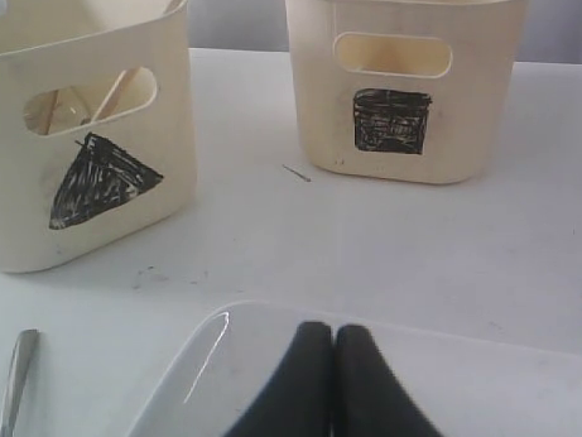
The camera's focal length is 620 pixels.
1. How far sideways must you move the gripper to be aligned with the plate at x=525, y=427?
right 9.8 cm
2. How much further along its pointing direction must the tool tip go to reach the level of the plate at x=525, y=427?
approx. 15.0 cm
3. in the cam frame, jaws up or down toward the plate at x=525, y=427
down
